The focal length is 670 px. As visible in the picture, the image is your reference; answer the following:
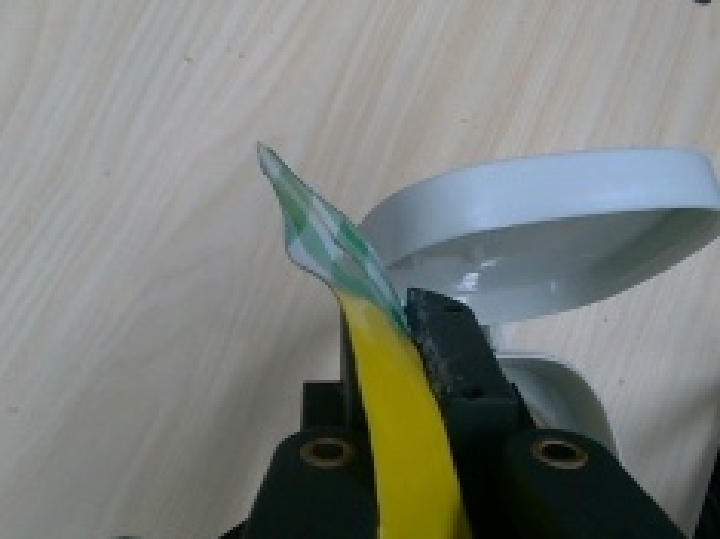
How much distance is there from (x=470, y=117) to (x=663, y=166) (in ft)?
0.690

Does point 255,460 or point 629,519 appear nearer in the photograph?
point 629,519

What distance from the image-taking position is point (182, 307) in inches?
10.84

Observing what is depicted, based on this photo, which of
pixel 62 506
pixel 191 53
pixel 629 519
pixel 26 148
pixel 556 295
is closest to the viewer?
pixel 629 519

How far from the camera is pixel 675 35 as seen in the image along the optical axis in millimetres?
354

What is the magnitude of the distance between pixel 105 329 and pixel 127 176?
67mm

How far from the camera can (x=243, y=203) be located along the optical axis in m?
0.292

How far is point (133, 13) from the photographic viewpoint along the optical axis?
30.7cm

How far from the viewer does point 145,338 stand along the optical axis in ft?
0.885

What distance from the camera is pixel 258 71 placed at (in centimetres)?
31.0

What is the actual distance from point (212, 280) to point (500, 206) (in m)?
0.190

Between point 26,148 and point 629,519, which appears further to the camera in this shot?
point 26,148

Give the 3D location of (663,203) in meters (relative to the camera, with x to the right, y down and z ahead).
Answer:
(0.052, -0.011, 0.116)

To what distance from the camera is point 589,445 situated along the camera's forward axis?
7.3 centimetres

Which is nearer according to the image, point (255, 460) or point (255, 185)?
point (255, 460)

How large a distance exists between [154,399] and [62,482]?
0.151 feet

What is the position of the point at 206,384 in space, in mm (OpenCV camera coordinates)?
(-63, 47, 269)

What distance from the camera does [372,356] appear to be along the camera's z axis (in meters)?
0.086

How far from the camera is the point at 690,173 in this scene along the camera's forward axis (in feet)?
0.395

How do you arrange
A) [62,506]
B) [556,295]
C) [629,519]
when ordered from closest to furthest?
[629,519] → [556,295] → [62,506]

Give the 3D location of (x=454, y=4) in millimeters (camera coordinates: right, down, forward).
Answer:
(47, -131, 337)

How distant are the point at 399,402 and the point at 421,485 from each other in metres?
0.011
